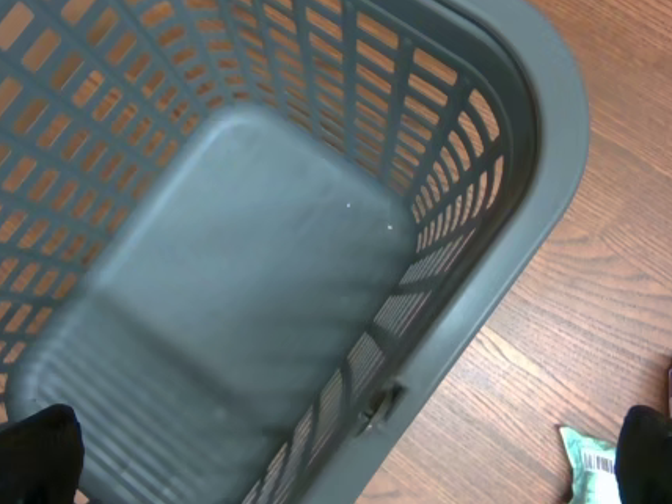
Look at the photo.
Prompt: In this picture, how far from the camera is point column 577, row 79 (mm)? No need to be exact.
Response: 203 mm

Prompt: Please determine whether point column 669, row 489 is closer to the camera than point column 55, row 404. Write 1 for yes and 0 for no.
Response: 1

Prompt: Depth reading at point column 215, row 71 (mm)? No need to be exact.
Response: 418 mm

Prompt: Tell me how far into the scene point column 102, row 245 sits, measured from the camera. Answer in mm. No need to be exact.
Response: 457 mm

Prompt: At what distance from the camera does point column 322, row 284 appear (mm)? No need to be exact.
Response: 455 mm

Prompt: Depth to point column 534, row 264, please. Answer in mm. No need to be exact.
Response: 464 mm

